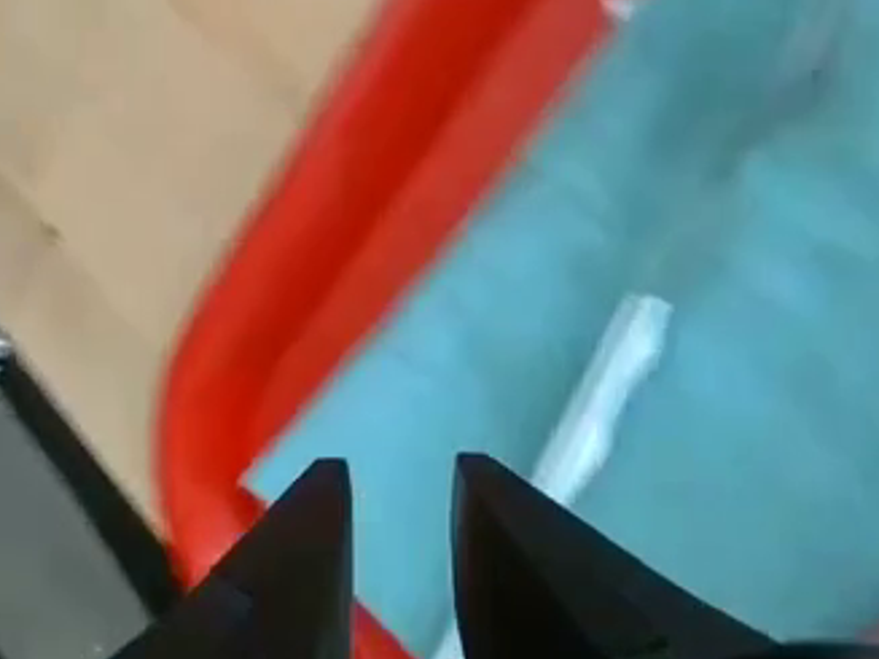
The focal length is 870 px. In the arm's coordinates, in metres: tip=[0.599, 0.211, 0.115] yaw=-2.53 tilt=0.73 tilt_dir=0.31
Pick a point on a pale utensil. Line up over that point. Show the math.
Pale utensil: at (611, 396)
Going straight down, the gripper lands at: (653, 379)
Error right in the image ~ -0.006 m
Error up in the image ~ -0.004 m
Image right, in the arm's axes = (cos(yaw), sin(yaw)) = (cos(-2.53), sin(-2.53)) = (-0.819, -0.574)
Image up, in the arm's axes = (-sin(yaw), cos(yaw)) = (0.574, -0.819)
Move = error right * image right + error up * image up = -0.006 * (-0.819, -0.574) + (-0.004) * (0.574, -0.819) = (0.003, 0.007) m
Goal = tip + move = (0.599, 0.211) + (0.003, 0.007) = (0.602, 0.218) m
Length of the move = sqrt(0.003**2 + 0.007**2) = 0.008 m
Lined up before moving (within 0.02 m)? 0.008 < 0.02, so yes
